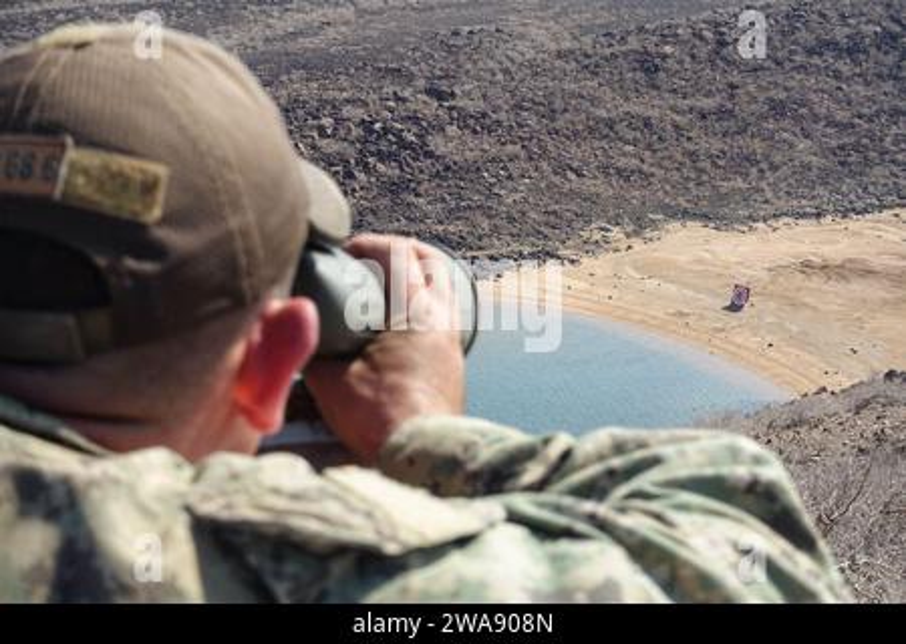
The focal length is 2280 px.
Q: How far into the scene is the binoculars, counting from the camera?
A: Roughly 1.48 meters
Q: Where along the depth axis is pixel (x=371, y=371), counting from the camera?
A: Roughly 1.46 meters
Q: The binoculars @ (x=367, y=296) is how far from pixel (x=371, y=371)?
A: Roughly 0.05 meters
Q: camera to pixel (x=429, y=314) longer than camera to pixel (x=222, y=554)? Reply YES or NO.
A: YES
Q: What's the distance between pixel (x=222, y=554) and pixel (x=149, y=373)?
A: Roughly 0.10 meters
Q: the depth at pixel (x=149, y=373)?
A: Roughly 1.21 meters
